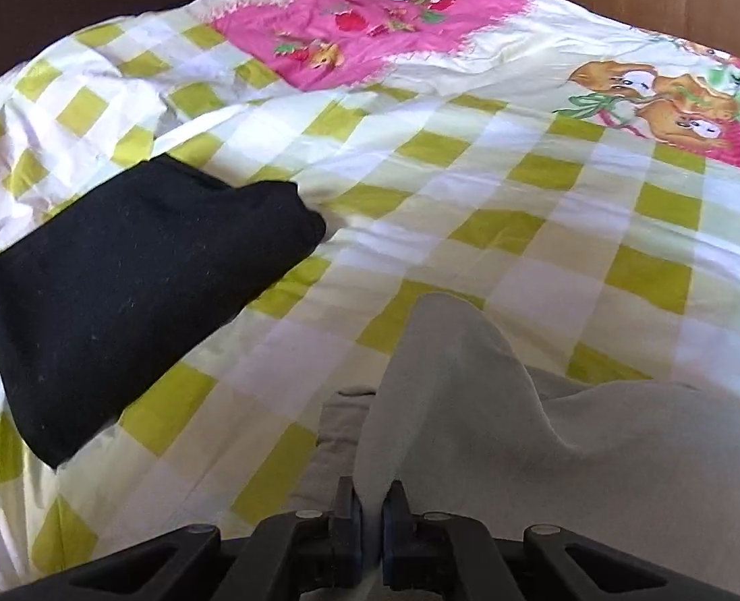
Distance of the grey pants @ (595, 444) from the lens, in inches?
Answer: 6 in.
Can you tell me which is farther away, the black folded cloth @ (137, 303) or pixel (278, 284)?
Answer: Pixel (278, 284) is the farther one.
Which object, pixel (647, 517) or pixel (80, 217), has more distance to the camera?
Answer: Pixel (80, 217), it's more distant.
